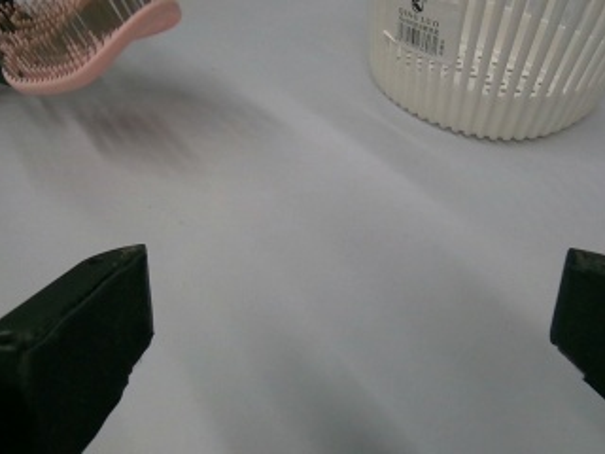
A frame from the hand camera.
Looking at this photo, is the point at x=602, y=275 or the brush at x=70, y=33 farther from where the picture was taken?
brush at x=70, y=33
